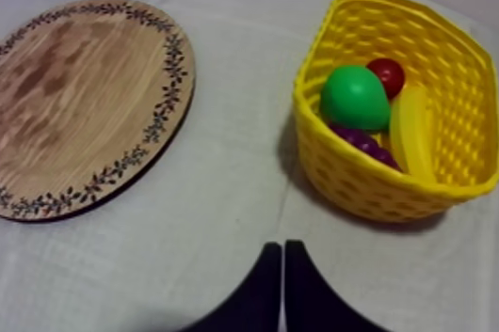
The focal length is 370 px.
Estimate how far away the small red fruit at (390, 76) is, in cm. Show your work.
True size ~ 4.1 cm
Edge pixels: (378, 58), (400, 90)
Size in the image = sqrt((400 - 378)**2 + (90 - 58)**2) = 39 px
Distance from the camera = focal length * true size / size in the image = 370 * 4.1 / 39 = 38.9 cm
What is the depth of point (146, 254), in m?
0.276
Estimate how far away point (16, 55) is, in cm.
33.4
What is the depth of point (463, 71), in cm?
35.7
